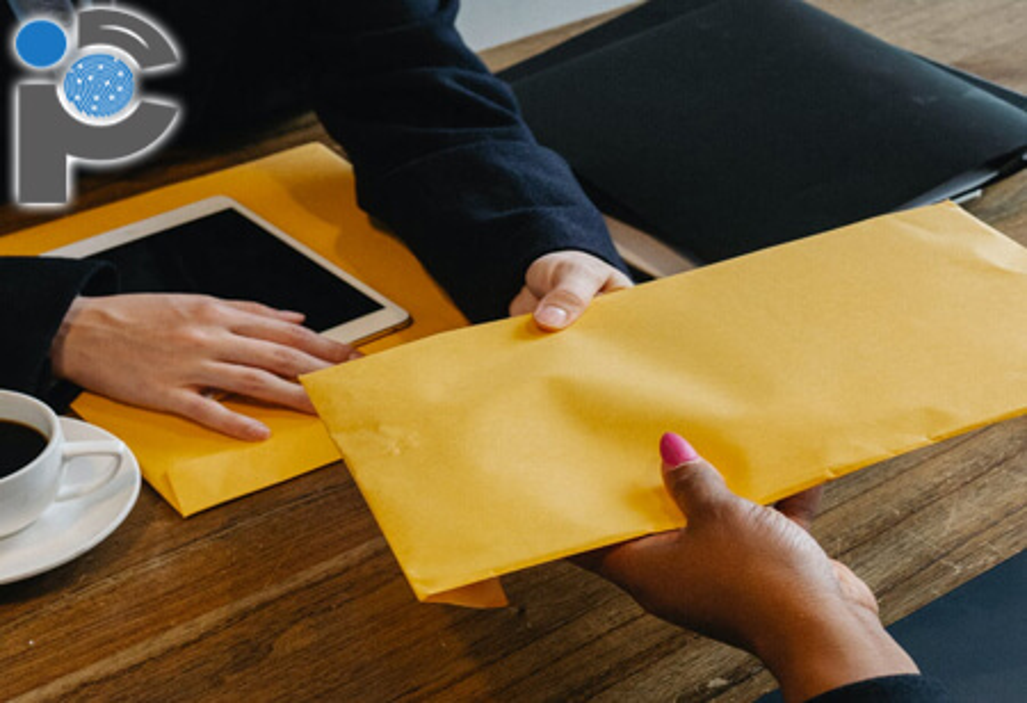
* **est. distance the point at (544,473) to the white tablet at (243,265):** 0.33 m
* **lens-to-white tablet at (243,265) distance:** 1.07 m
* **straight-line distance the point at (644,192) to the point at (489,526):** 0.37 m
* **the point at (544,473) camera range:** 0.82 m
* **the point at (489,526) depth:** 0.79 m
